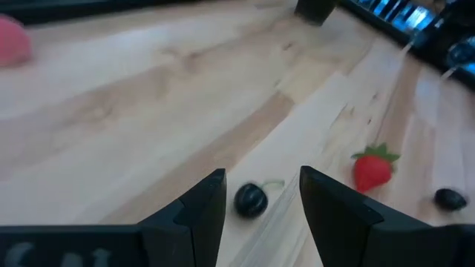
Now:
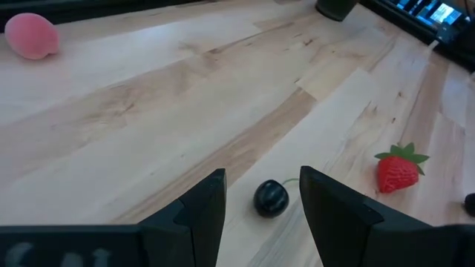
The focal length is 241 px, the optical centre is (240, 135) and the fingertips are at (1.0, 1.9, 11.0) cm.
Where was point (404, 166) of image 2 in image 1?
[379, 165]
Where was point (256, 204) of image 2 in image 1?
[236, 206]
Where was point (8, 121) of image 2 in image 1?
out of view
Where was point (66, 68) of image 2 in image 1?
[39, 73]
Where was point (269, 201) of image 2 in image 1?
[248, 203]
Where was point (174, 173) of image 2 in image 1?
[154, 176]
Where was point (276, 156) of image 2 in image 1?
[256, 158]
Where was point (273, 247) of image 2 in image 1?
[254, 247]
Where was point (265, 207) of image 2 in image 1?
[245, 209]
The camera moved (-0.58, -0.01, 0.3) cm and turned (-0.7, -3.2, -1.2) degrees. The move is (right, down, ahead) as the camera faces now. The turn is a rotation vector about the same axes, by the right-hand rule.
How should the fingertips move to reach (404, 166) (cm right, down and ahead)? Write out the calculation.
Match in image 1: (379, 165)
Lens distortion: small
Without the rotation = (379, 165) rotated by (0.7, 3.2, 1.2) degrees = (397, 166)
Shift in x = 397 - 404 = -7 px, too small to triangulate
Depth by eye ~ 21.6 cm
Right of the camera ~ 15.0 cm
Down from the camera ~ 2.8 cm
From the fingertips = (right, down, depth) - fingertips = (15.0, 2.8, 21.6) - (1.0, 1.9, 11.0) = (14.0, 0.9, 10.6) cm
Is that point where the fingertips would close? no
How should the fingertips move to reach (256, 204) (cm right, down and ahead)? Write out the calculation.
Match in image 1: (236, 206)
Lens distortion: small
Without the rotation = (236, 206) rotated by (0.7, 3.2, 1.2) degrees = (248, 203)
Shift in x = 248 - 256 = -8 px, too small to triangulate
Depth by eye ~ 16.8 cm
Right of the camera = (x - centre x) * depth / focal length = (256 - 240) * 16.8 / 241 = 1.1 cm
Down from the camera = (y - centre y) * depth / focal length = (204 - 135) * 16.8 / 241 = 4.8 cm
From the fingertips = (right, down, depth) - fingertips = (1.1, 4.8, 16.8) - (1.0, 1.9, 11.0) = (0.1, 2.9, 5.8) cm
Is that point where the fingertips would close? no
